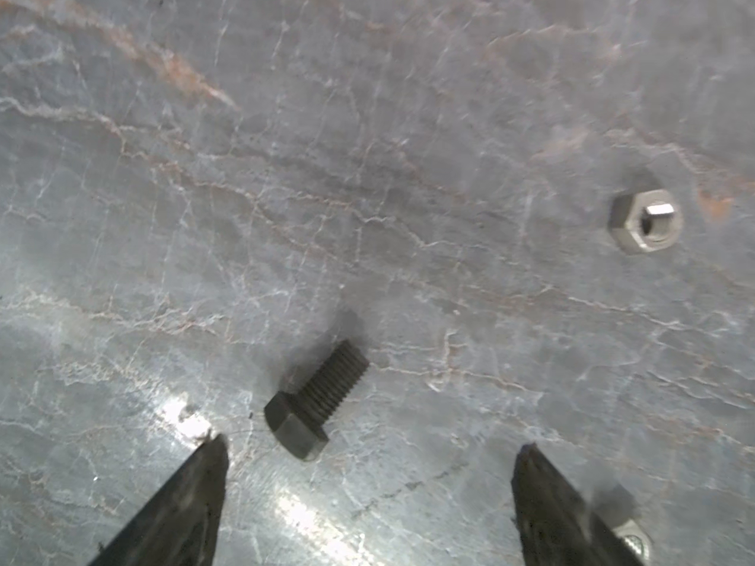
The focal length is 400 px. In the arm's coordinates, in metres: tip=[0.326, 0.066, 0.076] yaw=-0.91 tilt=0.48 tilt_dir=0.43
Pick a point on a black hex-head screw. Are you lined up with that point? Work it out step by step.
Black hex-head screw: at (299, 411)
Going straight down, the gripper lands at: (347, 379)
Error right in the picture ≈ -0.018 m
Error up in the picture ≈ -0.009 m
Picture right, in the arm's axes = (cos(yaw), sin(yaw)) = (cos(-0.91), sin(-0.91)) = (0.614, -0.790)
Picture up, in the arm's axes = (-sin(yaw), cos(yaw)) = (0.790, 0.614)
Move = error right × picture right + error up × picture up = -0.018 × (0.614, -0.790) + (-0.009) × (0.790, 0.614) = (-0.018, 0.009) m
Target = tip + move = (0.326, 0.066) + (-0.018, 0.009) = (0.308, 0.075) m
Distance to move = √((-0.018)² + 0.009²) = 0.02012 m
Lined up (within 0.02 m)? 0.02012 ≥ 0.02, so no
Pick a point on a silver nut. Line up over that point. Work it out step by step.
Silver nut: at (647, 223)
Going straight down, the gripper lands at: (347, 379)
Error right in the picture ≈ 0.128 m
Error up in the picture ≈ 0.056 m
Picture right, in the arm's axes = (cos(yaw), sin(yaw)) = (cos(-0.91), sin(-0.91)) = (0.614, -0.790)
Picture up, in the arm's axes = (-sin(yaw), cos(yaw)) = (0.790, 0.614)
Move = error right × picture right + error up × picture up = 0.128 × (0.614, -0.790) + 0.056 × (0.790, 0.614) = (0.123, -0.067) m
Target = tip + move = (0.326, 0.066) + (0.123, -0.067) = (0.449, -0.001) m
Distance to move = √(0.123² + (-0.067)²) = 0.140 m
Lined up already (within 0.02 m)? 0.140 ≥ 0.02, so no
